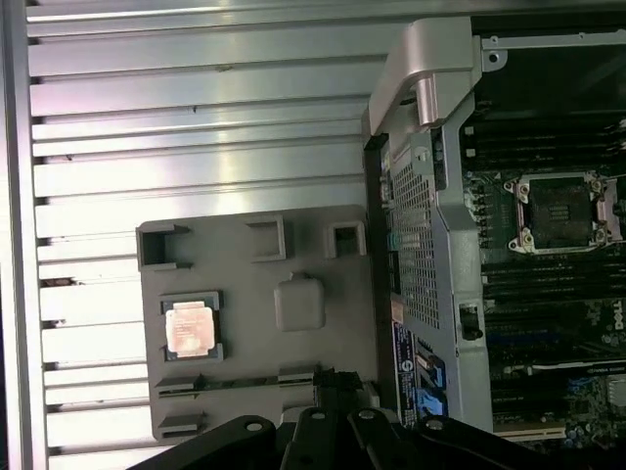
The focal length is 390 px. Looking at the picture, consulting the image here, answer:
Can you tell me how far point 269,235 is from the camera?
366 mm

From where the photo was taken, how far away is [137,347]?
36.7 centimetres

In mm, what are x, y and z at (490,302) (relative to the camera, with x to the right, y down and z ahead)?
(161, 56, 349)

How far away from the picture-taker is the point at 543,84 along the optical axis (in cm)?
28.7

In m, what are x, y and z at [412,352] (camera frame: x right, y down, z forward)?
(0.091, 0.103, 0.355)

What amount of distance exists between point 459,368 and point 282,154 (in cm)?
25.4

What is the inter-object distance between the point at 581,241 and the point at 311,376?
28.2 cm

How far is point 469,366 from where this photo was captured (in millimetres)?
205

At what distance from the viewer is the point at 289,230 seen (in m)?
0.368

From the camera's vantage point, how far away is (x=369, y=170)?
36.1 centimetres

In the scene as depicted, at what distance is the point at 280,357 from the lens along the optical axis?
0.364 m

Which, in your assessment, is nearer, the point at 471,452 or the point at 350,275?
the point at 471,452

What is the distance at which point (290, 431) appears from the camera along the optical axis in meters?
0.113

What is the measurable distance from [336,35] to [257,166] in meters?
0.153

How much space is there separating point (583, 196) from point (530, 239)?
6.7 centimetres

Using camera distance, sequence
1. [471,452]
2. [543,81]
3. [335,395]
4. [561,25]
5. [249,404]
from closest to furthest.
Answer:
[471,452], [335,395], [561,25], [543,81], [249,404]

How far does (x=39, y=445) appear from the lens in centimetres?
36.1

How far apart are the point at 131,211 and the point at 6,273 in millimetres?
132

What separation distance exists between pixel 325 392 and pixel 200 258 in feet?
0.834

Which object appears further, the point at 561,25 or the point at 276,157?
the point at 276,157

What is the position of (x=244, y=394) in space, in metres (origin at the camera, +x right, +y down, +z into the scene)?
(-0.064, 0.144, 0.361)

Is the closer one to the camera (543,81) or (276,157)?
(543,81)

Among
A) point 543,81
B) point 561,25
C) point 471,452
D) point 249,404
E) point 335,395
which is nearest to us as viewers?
point 471,452
